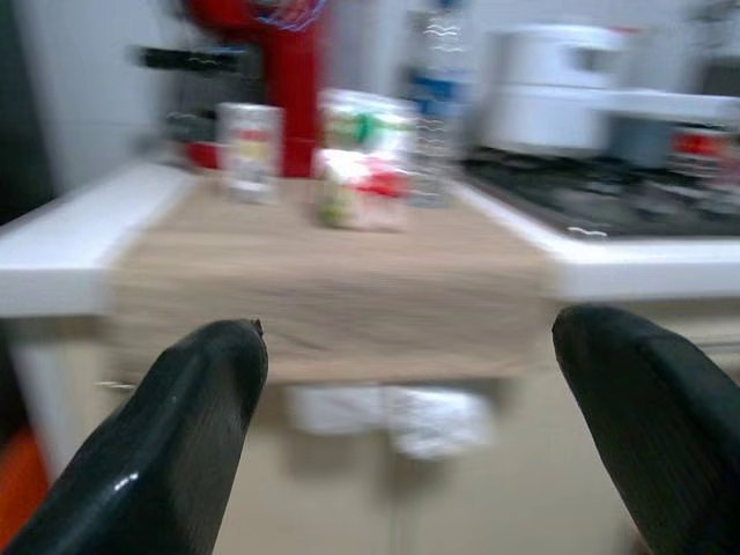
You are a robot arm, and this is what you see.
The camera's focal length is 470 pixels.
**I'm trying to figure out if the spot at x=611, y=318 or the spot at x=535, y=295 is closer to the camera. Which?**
The spot at x=611, y=318.

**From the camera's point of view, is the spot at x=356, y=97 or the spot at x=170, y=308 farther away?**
The spot at x=356, y=97.

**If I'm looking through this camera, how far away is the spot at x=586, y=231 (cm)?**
43.2 cm.

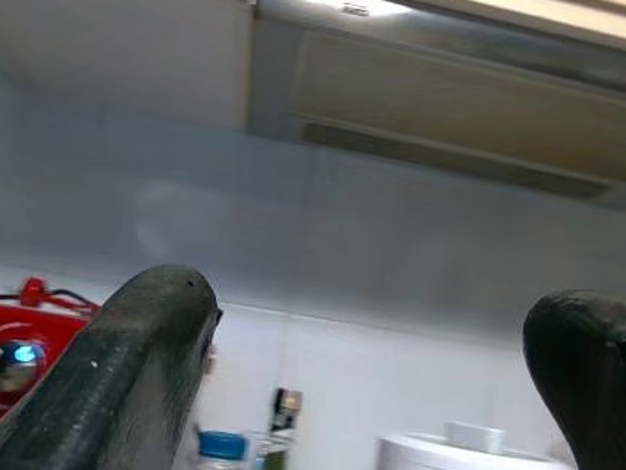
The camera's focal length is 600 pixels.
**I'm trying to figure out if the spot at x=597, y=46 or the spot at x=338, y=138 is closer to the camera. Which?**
The spot at x=597, y=46.

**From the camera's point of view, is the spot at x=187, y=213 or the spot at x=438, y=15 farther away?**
The spot at x=187, y=213.

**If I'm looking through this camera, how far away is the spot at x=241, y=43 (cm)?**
58.4 cm.

